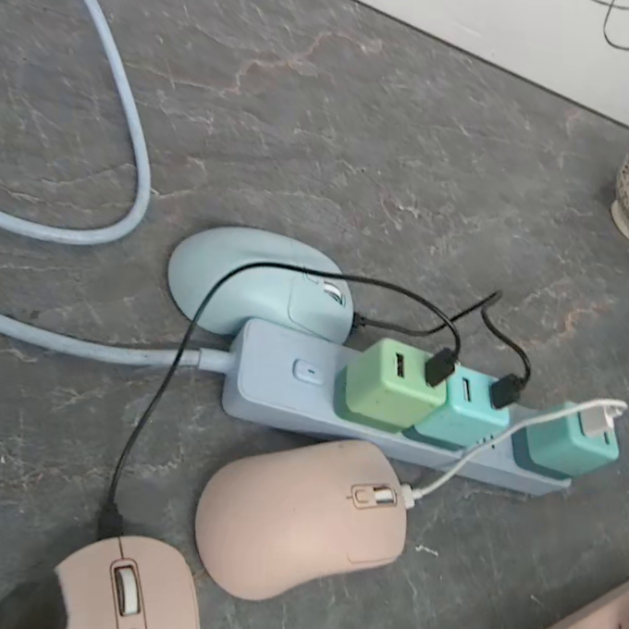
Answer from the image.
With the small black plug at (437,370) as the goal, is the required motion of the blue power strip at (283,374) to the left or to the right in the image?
right
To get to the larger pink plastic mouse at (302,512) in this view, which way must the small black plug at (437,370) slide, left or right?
left
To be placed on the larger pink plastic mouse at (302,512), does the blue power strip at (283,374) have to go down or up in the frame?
down
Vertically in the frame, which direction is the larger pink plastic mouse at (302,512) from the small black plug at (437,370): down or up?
down
